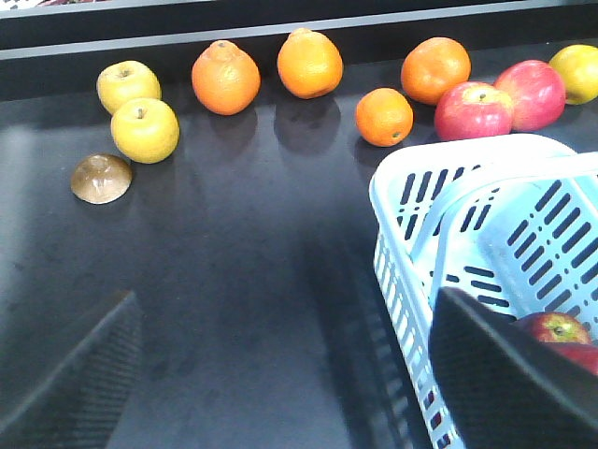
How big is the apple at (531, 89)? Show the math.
Real size ≈ 8.9 cm
Edge pixels: (520, 63), (547, 126)
Size in the image = √((547 − 520)² + (126 − 63)²) = 69 px
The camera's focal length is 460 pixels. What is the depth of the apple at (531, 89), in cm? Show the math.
Distance from the camera = focal length × real size / size in the image = 460 × 8.9 / 69 = 59.3 cm
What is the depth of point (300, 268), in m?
0.52
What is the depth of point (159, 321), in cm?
47.6
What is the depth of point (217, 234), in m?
0.54
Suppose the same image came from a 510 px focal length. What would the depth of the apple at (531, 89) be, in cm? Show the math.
Distance from the camera = focal length × real size / size in the image = 510 × 8.9 / 69 = 65.8 cm
